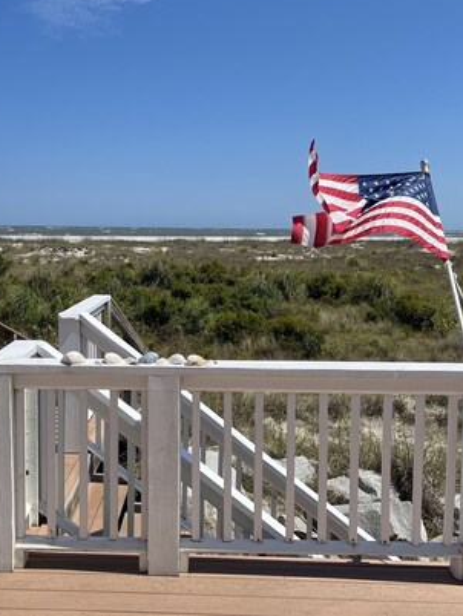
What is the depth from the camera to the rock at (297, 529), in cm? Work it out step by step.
Edge pixels: (279, 514), (306, 539)
Real span parallel to the image plane ≈ 28.9 cm
Span in pixels = √((306 - 279)² + (539 - 514)²) = 37 px
Focal length ≈ 660 px
Depth = focal length · real span / span in pixels = 660 · 28.9 / 37 = 515.5 cm
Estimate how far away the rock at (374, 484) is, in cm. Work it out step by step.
Edge pixels: (358, 470), (396, 499)
Real span parallel to the image plane ≈ 41.7 cm
Span in pixels = √((396 - 358)² + (499 - 470)²) = 48 px
Depth = focal length · real span / span in pixels = 660 · 41.7 / 48 = 573.4 cm
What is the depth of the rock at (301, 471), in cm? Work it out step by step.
Edge pixels: (277, 460), (314, 481)
Real span parallel to the image plane ≈ 39.4 cm
Span in pixels = √((314 - 277)² + (481 - 460)²) = 43 px
Depth = focal length · real span / span in pixels = 660 · 39.4 / 43 = 604.7 cm
